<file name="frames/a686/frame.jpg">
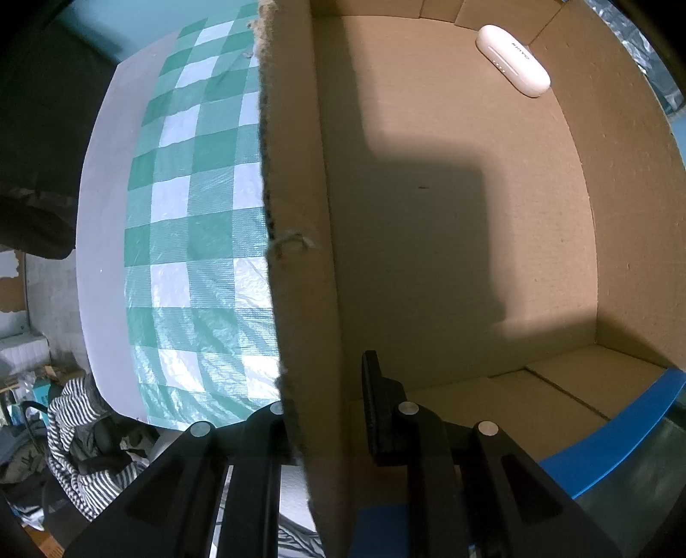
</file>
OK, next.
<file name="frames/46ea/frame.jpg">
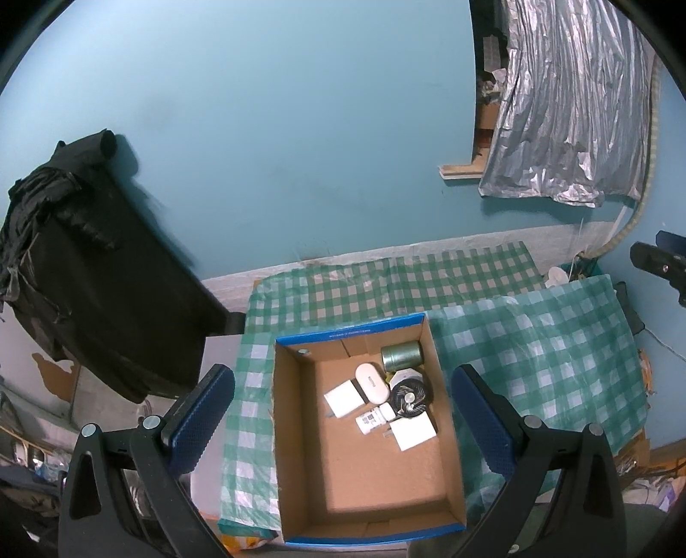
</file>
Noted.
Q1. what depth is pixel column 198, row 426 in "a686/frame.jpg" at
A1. 64 millimeters.

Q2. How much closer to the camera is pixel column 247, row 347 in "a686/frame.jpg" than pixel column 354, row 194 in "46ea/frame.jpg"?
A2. 599 millimeters.

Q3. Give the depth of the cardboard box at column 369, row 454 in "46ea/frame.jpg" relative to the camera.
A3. 351 millimeters.

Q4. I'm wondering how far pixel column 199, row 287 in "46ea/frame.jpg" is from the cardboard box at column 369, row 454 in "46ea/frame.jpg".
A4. 999 millimeters.

